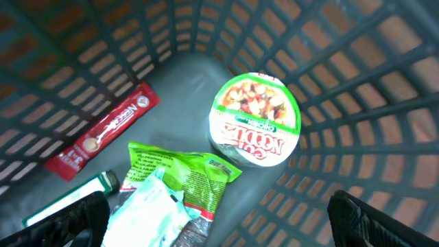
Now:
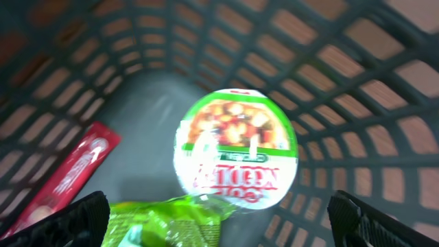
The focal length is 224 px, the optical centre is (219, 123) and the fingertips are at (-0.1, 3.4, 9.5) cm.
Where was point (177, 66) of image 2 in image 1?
[218, 51]
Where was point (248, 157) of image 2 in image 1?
[262, 126]
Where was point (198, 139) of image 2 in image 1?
[229, 104]
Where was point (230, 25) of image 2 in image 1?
[269, 25]
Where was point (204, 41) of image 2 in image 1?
[246, 35]
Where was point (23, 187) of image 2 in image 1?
[84, 119]
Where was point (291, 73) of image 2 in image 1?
[307, 71]
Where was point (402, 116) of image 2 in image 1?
[383, 115]
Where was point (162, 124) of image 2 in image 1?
[195, 96]
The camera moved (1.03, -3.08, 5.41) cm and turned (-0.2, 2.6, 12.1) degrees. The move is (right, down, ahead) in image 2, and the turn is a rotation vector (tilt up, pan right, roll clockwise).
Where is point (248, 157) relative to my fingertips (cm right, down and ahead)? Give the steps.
Same point in image 1: (262, 126)
Lens distortion: small
Corrected for the turn = (262, 126) rotated by (0.2, -2.6, -12.1) degrees = (251, 117)
Parallax in y = 117 - 157 = -40 px
Pixels from centre = 117 - 123 = -6 px
Depth = (focal length · move down - pixels from centre · move ahead) / parallax = (224 · (-3.08) - (-6) · 5.41) / (-40) = (-689.92 - (-32.46)) / (-40) = -657.46 / (-40) = 16.4 cm
Right of the camera = (x - centre x) · depth / focal length = (248 - 219) · 16.4 / 224 = 2.1 cm
Down from the camera = (y - centre y) · depth / focal length = (157 - 123) · 16.4 / 224 = 2.5 cm
From the fingertips = (right, down, depth) - fingertips = (2.1, 2.5, 16.4) - (-0.1, 3.4, 9.5) = (2.2, -0.9, 6.9) cm
Between the fingers? no
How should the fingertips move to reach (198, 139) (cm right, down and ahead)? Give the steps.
Same point in image 1: (229, 104)
Lens distortion: small
Corrected for the turn = (229, 104) rotated by (0.2, -2.6, -12.1) degrees = (215, 103)
Parallax in y = 103 - 139 = -36 px
Pixels from centre = 103 - 123 = -20 px
Depth = (focal length · move down - pixels from centre · move ahead) / parallax = (224 · (-3.08) - (-20) · 5.41) / (-36) = (-689.92 - (-108.2)) / (-36) = -581.72 / (-36) = 16.2 cm
Right of the camera = (x - centre x) · depth / focal length = (198 - 219) · 16.2 / 224 = -1.5 cm
Down from the camera = (y - centre y) · depth / focal length = (139 - 123) · 16.2 / 224 = 1.2 cm
From the fingertips = (right, down, depth) - fingertips = (-1.5, 1.2, 16.2) - (-0.1, 3.4, 9.5) = (-1.4, -2.2, 6.7) cm
Between the fingers? no
